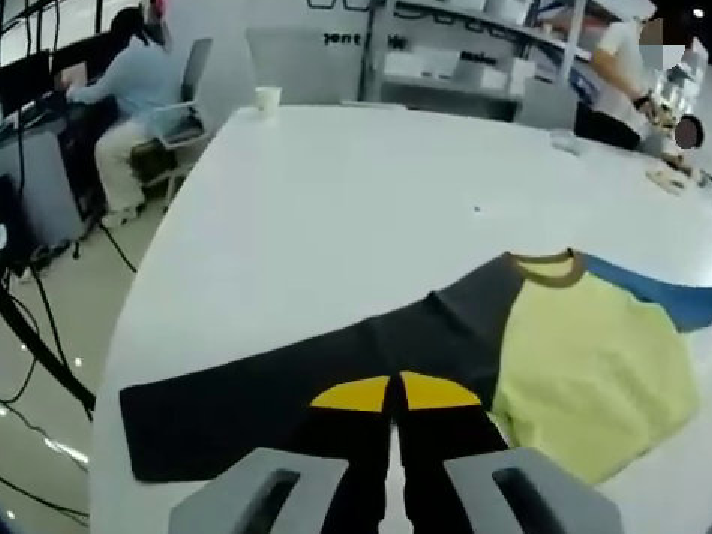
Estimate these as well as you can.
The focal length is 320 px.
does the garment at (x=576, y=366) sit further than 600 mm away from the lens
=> No.
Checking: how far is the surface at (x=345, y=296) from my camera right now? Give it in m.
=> 0.325 m.
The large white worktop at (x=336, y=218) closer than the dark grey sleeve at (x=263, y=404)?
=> No.
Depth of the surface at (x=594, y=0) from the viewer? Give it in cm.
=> 129.4 cm.
